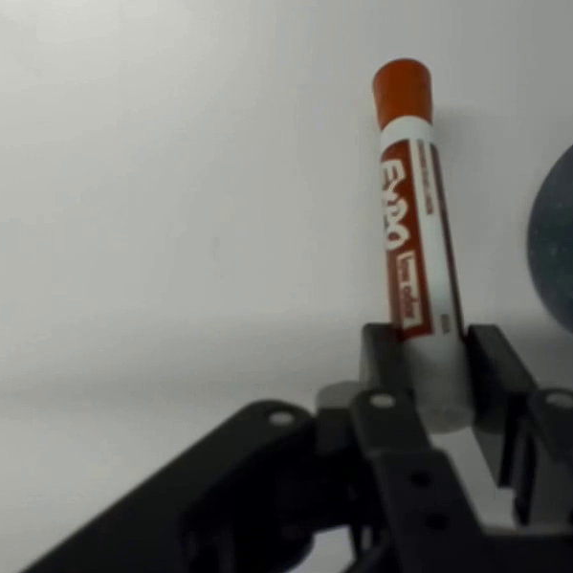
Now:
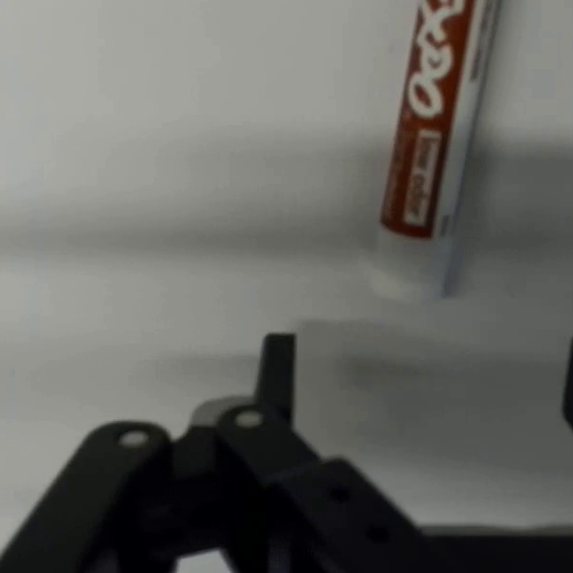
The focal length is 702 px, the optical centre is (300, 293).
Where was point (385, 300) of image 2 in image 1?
hidden
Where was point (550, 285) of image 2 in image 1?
hidden
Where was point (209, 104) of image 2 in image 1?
[232, 394]
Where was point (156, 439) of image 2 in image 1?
on the gripper
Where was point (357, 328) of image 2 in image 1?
hidden
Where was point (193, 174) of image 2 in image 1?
hidden
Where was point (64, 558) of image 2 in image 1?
on the gripper
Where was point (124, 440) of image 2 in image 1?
on the gripper
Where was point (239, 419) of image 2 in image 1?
on the gripper
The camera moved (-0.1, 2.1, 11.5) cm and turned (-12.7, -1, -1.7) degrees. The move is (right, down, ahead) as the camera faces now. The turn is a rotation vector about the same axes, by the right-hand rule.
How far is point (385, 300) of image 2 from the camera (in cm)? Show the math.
In image 1: hidden, so can't triangulate
Depth ≈ 18.6 cm
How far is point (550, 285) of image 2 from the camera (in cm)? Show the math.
In image 1: hidden, so can't triangulate
Depth ≈ 18.7 cm
